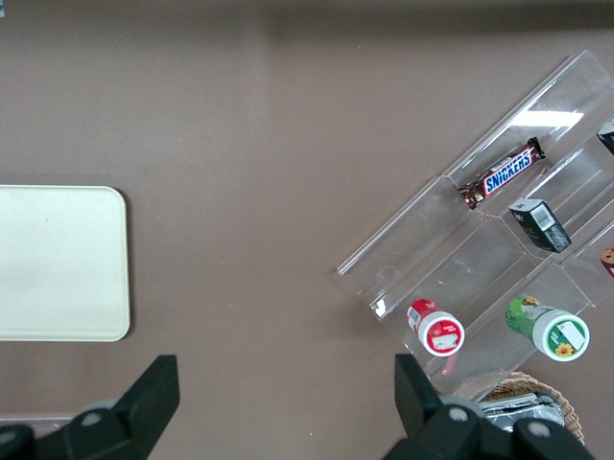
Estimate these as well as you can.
Distance of the spot at 366,441 from the lens? Use a full sentence. Answer: The camera's distance to the spot at 366,441 comes out to 65.0 centimeters.
I need to know: is the spot at 250,270 over 30 centimeters from the camera? Answer: yes
What is the true 3D distance from the spot at 250,270 to the spot at 366,441? Use a full sentence. Answer: The spot at 250,270 and the spot at 366,441 sit about 35.1 centimeters from each other.
Find the distance between the spot at 459,129 and the camera. Use a full sentence. Answer: The estimated depth of the spot at 459,129 from the camera is 60.3 centimeters.
Please estimate how far the spot at 235,348 lies from the spot at 347,165. Use a full sentence. Answer: The spot at 235,348 and the spot at 347,165 are 35.3 centimeters apart.
From this vantage point, how far off is the spot at 395,199? Use a full sentence. Answer: The camera's distance to the spot at 395,199 comes out to 61.0 centimeters.
